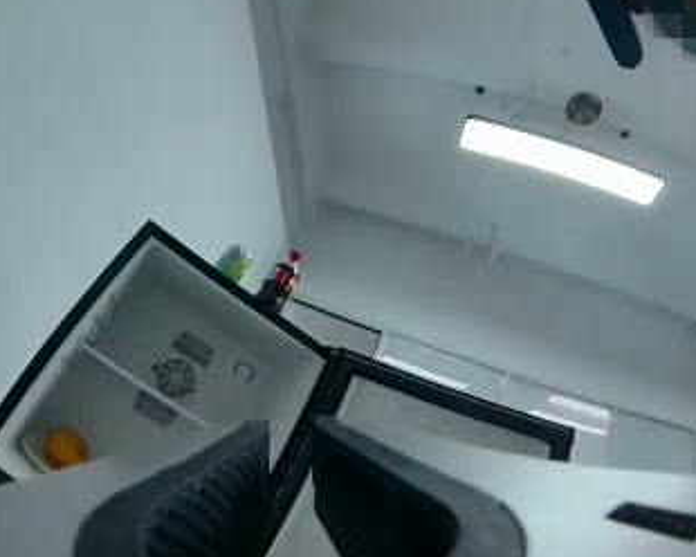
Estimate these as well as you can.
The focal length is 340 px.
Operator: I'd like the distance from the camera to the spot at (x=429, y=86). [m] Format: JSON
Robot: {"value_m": 2.068}
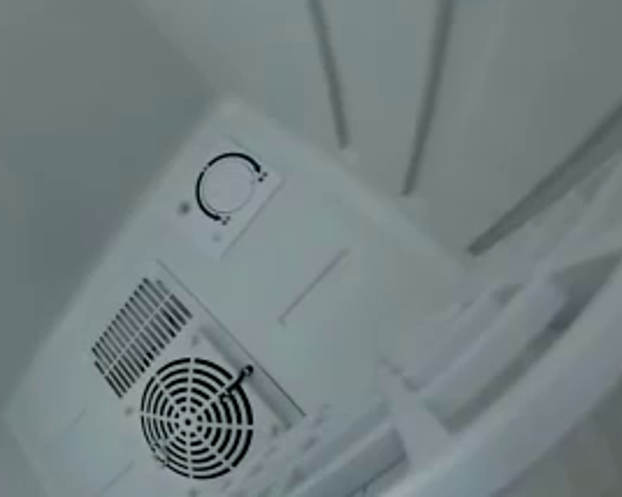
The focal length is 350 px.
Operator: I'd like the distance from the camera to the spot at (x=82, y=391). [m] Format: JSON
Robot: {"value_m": 0.206}
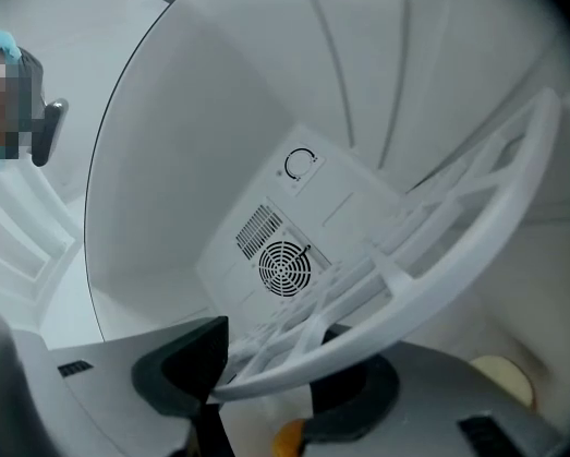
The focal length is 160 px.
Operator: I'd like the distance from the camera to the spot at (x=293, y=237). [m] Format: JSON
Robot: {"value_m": 0.220}
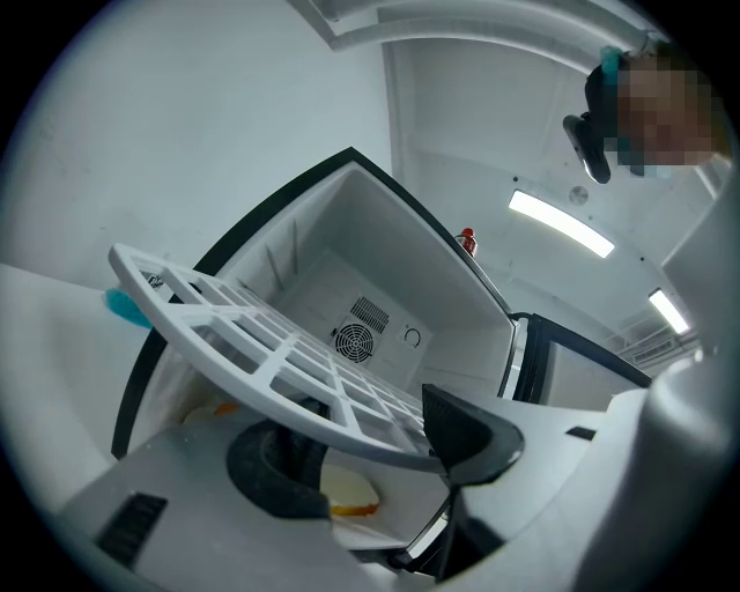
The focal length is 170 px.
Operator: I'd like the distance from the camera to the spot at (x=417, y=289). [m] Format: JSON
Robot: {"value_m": 0.322}
